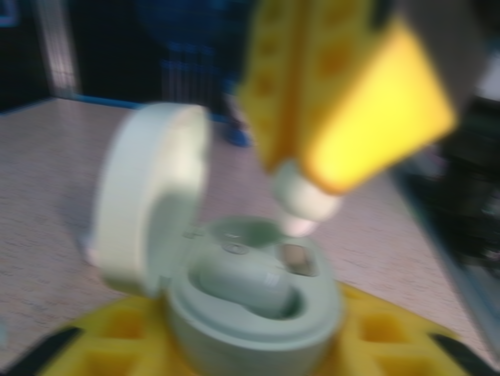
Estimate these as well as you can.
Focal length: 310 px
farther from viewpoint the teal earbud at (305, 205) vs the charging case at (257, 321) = The teal earbud
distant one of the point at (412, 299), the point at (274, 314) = The point at (412, 299)
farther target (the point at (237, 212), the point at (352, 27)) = The point at (237, 212)
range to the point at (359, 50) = 6.4 centimeters
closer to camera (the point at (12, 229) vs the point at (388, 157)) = The point at (388, 157)
